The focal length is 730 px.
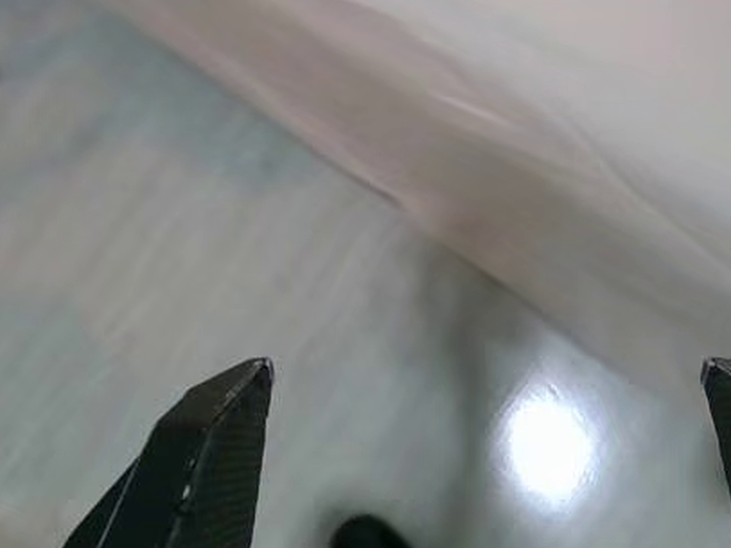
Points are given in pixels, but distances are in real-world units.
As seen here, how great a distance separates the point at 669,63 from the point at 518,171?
0.079 metres

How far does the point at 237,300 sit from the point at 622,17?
578 millimetres

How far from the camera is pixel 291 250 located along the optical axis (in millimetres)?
798

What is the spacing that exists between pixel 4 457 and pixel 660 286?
0.770 meters

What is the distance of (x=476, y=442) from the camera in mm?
720

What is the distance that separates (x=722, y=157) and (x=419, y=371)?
0.517m

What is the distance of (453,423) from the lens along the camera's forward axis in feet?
2.397

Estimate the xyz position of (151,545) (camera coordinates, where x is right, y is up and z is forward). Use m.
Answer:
(-0.020, -0.026, 0.070)

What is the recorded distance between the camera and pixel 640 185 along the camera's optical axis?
273mm

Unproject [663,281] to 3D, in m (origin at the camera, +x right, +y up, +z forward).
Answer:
(0.129, -0.003, 0.305)

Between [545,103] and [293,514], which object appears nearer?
[545,103]

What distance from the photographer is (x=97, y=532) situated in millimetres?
78

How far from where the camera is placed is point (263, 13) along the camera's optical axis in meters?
0.367

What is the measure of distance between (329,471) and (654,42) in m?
0.595

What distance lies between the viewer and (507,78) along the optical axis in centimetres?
28.5

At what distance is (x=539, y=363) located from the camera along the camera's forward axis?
72.2cm

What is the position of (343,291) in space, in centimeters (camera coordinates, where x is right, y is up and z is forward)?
(-2.2, -2.0, 77.8)

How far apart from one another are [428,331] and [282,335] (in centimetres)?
15.3

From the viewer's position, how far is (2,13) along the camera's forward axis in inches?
36.37

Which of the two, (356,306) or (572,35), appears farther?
(356,306)

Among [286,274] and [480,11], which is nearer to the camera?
[480,11]
